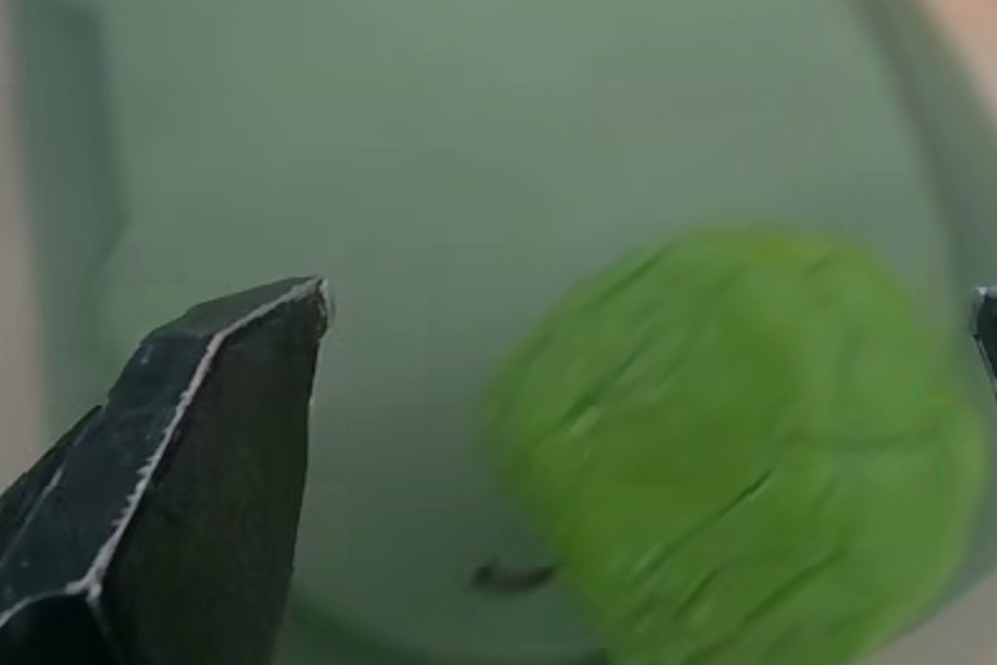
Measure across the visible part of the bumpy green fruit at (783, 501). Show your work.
Physical size ~ 6.2 cm
Endpoints: (637, 259), (872, 649)
Size in the image = sqrt((872 - 637)**2 + (649 - 259)**2) = 455 px
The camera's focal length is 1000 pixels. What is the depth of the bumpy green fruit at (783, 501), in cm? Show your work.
Distance from the camera = focal length * physical size / size in the image = 1000 * 6.2 / 455 = 13.6 cm
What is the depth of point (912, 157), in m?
0.219
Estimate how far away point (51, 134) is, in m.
0.226
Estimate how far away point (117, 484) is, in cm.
6.2
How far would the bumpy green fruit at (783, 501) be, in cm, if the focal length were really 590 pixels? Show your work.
Distance from the camera = focal length * physical size / size in the image = 590 * 6.2 / 455 = 8.0 cm
